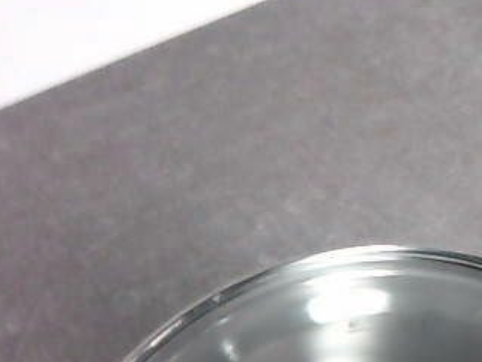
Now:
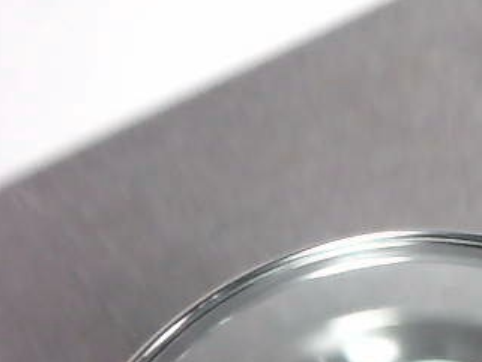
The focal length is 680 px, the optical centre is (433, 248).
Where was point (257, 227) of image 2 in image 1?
[240, 178]
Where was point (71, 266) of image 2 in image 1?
[39, 211]
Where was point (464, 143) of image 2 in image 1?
[461, 101]
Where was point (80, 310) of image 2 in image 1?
[47, 257]
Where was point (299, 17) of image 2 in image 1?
out of view
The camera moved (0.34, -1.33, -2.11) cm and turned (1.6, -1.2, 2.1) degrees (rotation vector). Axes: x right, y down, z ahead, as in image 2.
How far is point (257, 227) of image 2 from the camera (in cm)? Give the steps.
Match in image 1: (240, 178)
Lens distortion: small
Without the rotation = (240, 178) rotated by (-1.6, 1.2, -2.1) degrees = (254, 204)
Shift in y = 204 - 227 = -23 px
Pixels from centre = 204 - 248 = -44 px
Depth = (focal length * move down - pixels from centre * move ahead) / shift = (680 * (-1.33) - (-44) * (-2.11)) / (-23) = (-904.4 - 92.84) / (-23) = -997.24 / (-23) = 43.4 cm
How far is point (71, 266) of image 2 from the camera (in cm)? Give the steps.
Match in image 1: (39, 211)
Lens distortion: small
Without the rotation = (39, 211) rotated by (-1.6, 1.2, -2.1) degrees = (57, 244)
Shift in y = 244 - 266 = -22 px
Pixels from centre = 244 - 248 = -4 px
Depth = (focal length * move down - pixels from centre * move ahead) / shift = (680 * (-1.33) - (-4) * (-2.11)) / (-22) = (-904.4 - 8.44) / (-22) = -912.84 / (-22) = 41.5 cm
